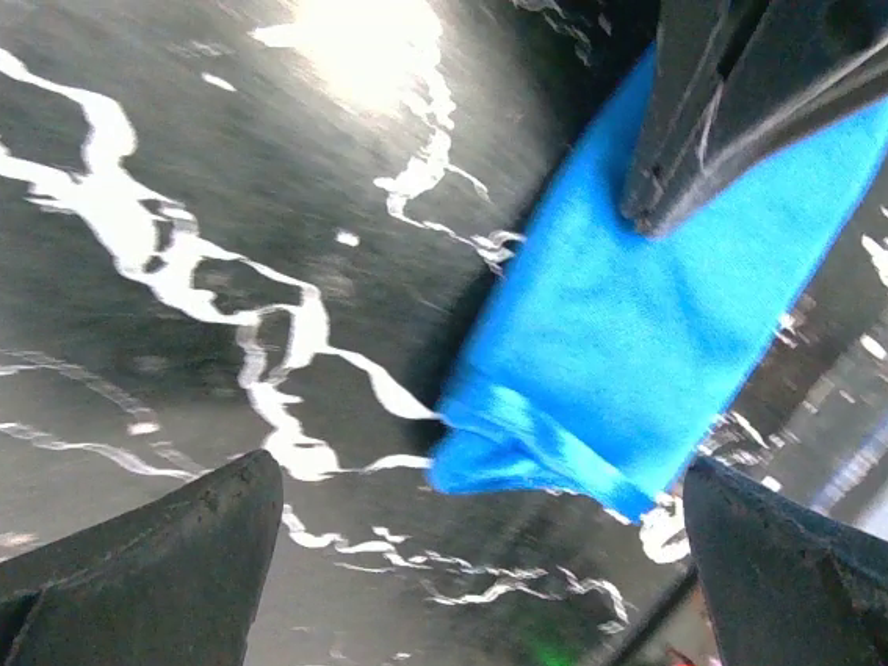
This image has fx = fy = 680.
Distance from the jaw tips to the cloth at pixel (x=628, y=322) along the approach axis in millimeters? A rough figure will do. Answer: 43 mm
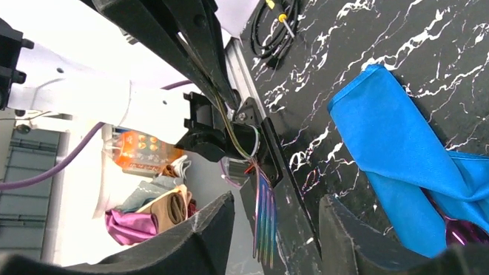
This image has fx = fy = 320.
Distance from the jaw tips to the cloth at pixel (x=487, y=192) along the approach axis in millimeters? A rough figure will do. Answer: 60 mm
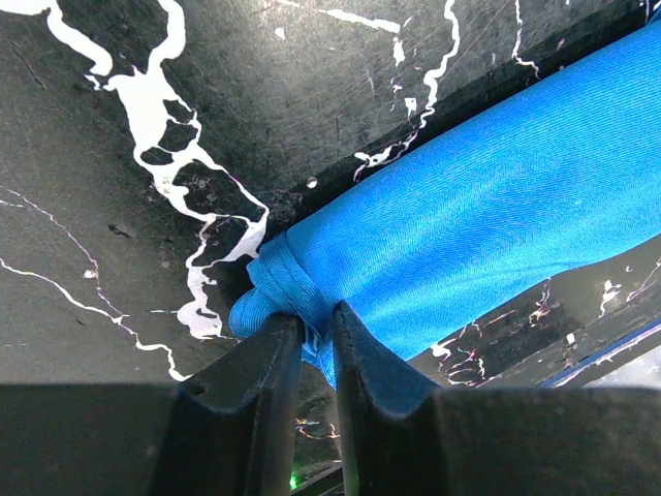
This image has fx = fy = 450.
Distance from the jaw tips to the cloth at pixel (x=599, y=155) along the approach axis in millimeters? A rough figure will do. Answer: 12 mm
